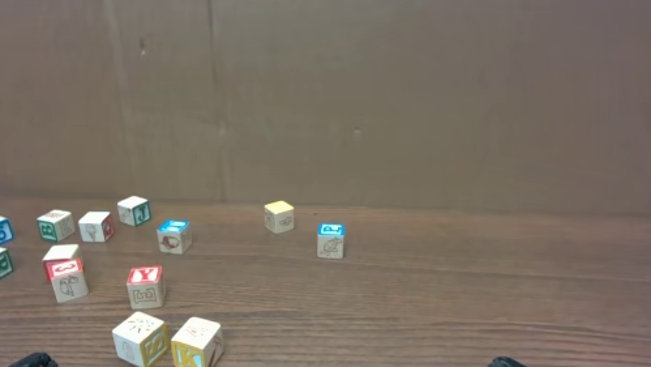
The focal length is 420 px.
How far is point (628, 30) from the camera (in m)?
0.49
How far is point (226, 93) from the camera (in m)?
0.58
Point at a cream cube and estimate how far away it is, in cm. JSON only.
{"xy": [141, 333], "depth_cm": 33.5}
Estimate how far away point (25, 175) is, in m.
0.70
